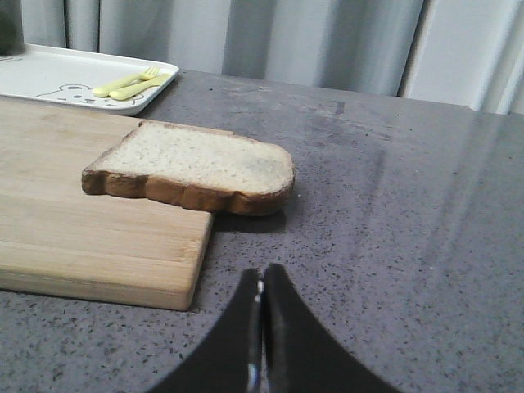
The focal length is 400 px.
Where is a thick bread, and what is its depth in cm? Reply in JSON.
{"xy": [254, 186], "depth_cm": 27.9}
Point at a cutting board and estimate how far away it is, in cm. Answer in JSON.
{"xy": [71, 243], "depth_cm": 22.2}
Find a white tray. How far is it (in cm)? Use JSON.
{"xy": [59, 75], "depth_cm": 56.6}
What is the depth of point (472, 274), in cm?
27.1
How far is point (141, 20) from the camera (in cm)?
72.4
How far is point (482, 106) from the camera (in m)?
0.710
